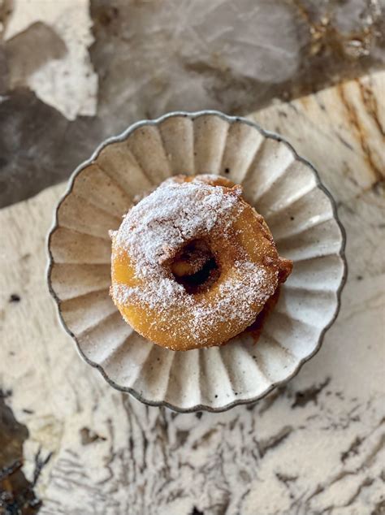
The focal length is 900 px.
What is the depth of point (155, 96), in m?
0.552
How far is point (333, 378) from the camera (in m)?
0.530
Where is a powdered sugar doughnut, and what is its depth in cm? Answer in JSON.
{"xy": [218, 283], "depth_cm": 46.3}
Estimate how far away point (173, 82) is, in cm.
55.3
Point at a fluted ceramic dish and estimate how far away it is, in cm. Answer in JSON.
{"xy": [265, 192], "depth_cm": 50.3}
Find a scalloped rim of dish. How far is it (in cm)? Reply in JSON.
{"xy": [122, 139], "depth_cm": 50.0}
